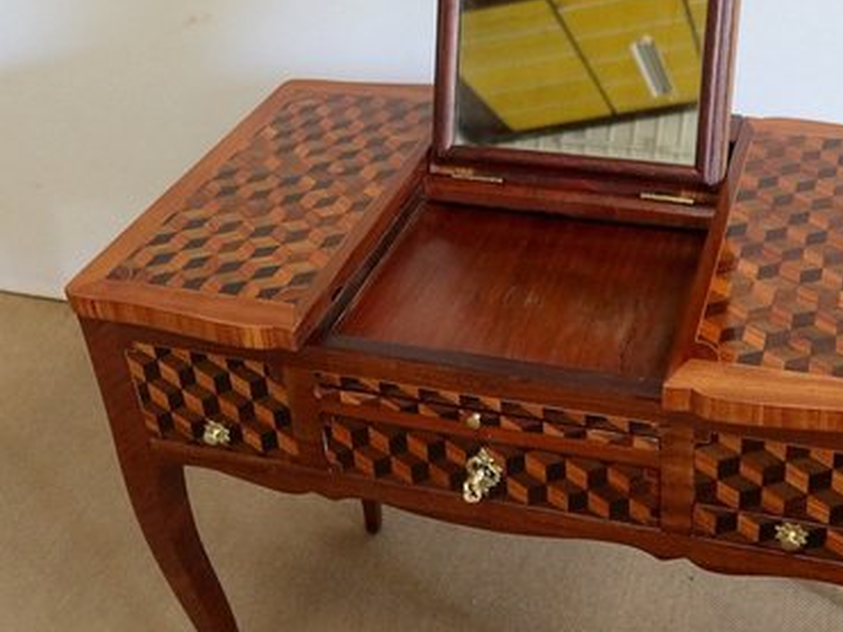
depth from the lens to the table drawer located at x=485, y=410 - 157 cm
